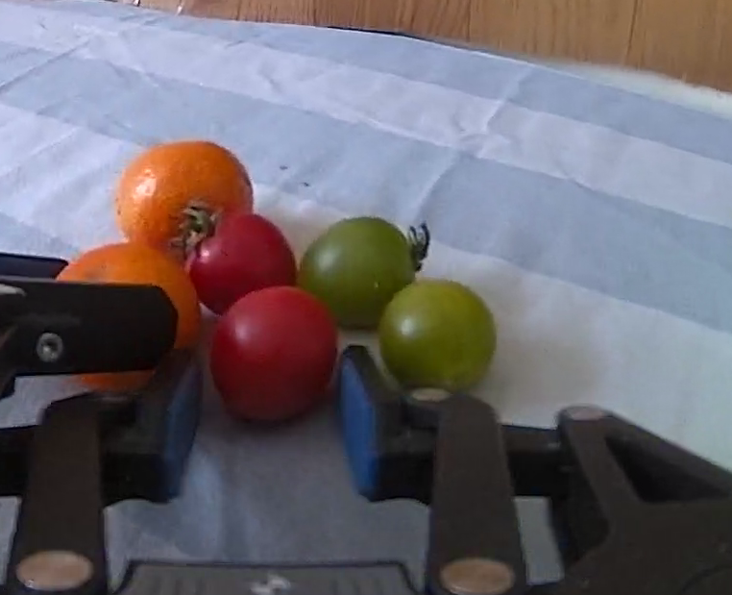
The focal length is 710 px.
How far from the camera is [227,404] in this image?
159 millimetres

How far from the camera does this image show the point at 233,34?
14.73 inches

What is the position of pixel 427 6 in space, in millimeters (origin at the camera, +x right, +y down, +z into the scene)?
(37, -158, 370)

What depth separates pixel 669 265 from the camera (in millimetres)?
219

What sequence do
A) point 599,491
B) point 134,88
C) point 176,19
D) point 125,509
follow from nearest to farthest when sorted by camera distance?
1. point 599,491
2. point 125,509
3. point 134,88
4. point 176,19

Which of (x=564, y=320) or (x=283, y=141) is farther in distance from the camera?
(x=283, y=141)

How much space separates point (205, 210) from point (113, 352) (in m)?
0.065

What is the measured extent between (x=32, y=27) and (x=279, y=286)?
0.314 metres

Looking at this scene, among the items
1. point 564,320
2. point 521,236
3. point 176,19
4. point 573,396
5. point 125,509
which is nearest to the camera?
point 125,509

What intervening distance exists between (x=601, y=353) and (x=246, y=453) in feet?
0.317

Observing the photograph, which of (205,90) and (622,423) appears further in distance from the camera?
(205,90)

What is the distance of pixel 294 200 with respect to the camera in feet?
0.782

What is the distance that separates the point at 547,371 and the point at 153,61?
0.838 feet

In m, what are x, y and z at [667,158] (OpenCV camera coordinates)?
(0.128, -0.054, 0.279)

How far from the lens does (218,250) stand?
6.83 inches

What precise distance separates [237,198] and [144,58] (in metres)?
0.191

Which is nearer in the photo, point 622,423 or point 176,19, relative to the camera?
point 622,423

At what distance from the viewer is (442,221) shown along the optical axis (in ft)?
0.763

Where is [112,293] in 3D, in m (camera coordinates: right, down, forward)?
(-0.046, 0.000, 0.127)

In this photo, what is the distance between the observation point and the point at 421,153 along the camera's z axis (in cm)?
27.0

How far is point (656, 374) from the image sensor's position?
7.10 inches

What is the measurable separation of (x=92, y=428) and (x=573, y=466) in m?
0.059

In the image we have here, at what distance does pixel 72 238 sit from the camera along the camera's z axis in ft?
0.704
